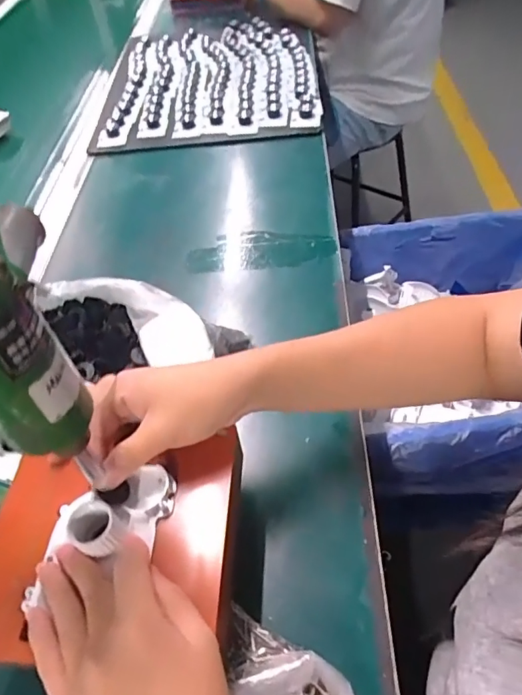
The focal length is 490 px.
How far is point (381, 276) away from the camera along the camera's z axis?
0.81 meters

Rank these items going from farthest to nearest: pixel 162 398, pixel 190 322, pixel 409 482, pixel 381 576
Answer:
pixel 409 482 > pixel 190 322 > pixel 381 576 > pixel 162 398

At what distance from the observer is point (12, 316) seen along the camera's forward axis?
6.97 inches

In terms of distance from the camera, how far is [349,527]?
0.36 meters

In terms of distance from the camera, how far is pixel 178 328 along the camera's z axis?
42.9 cm

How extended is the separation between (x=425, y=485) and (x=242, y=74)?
28.02 inches

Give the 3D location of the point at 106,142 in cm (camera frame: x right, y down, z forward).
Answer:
(-23.2, -30.7, 73.9)

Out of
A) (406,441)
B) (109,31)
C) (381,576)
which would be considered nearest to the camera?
(381,576)

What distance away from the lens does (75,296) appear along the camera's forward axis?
0.48 m

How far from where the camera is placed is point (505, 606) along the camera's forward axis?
0.27 meters

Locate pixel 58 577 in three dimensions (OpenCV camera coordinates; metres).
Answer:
(-0.115, 0.131, 0.270)

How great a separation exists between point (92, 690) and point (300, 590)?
6.44 inches

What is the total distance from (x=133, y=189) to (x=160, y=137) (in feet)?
0.43

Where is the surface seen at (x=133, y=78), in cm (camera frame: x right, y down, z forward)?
(-21.9, -46.0, 84.7)

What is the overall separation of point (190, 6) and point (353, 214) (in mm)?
840

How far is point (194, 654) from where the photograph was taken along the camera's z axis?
22.6 centimetres

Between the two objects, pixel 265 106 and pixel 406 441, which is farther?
pixel 265 106

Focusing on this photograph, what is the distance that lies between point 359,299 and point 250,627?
591 mm

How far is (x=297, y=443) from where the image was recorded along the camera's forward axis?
41.8 centimetres

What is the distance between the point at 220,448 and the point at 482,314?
0.21 meters

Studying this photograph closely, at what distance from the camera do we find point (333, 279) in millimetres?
533

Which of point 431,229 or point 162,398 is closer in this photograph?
point 162,398

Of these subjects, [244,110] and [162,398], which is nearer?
[162,398]
